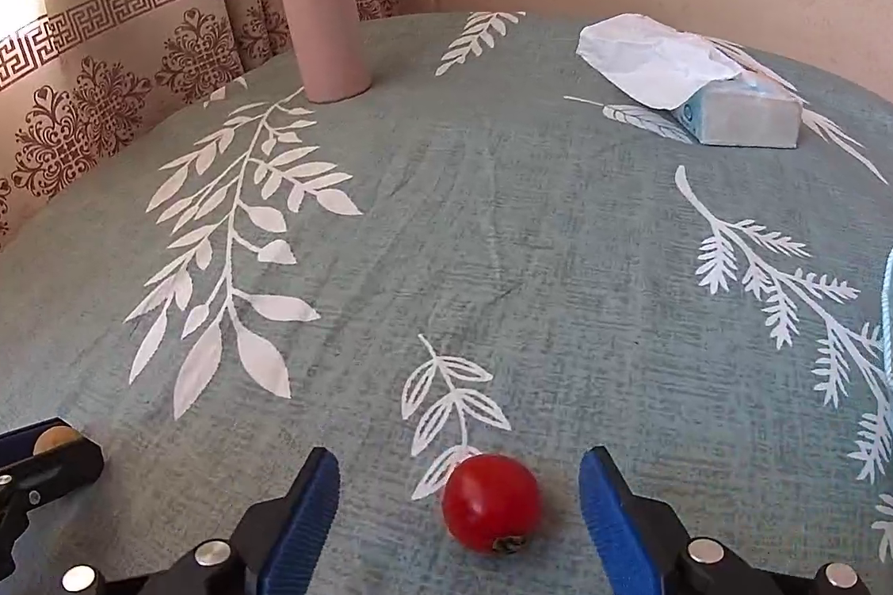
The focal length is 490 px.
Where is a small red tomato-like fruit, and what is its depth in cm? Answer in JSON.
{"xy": [493, 493], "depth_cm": 12.5}
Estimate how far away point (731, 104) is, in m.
0.262
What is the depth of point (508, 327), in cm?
19.7
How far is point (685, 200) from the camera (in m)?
0.245
